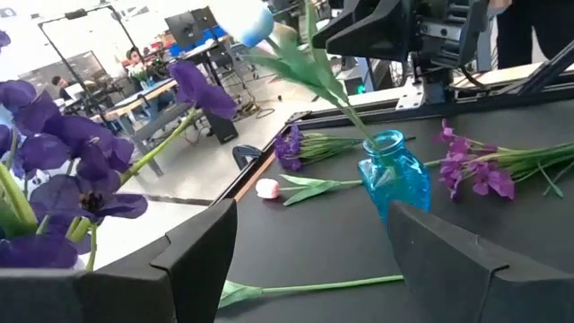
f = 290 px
To fix the centring error on the blue vase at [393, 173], should the camera be rotated left or right?
Right
Does moving the blue vase to the image centre require increasing its x-coordinate?
No
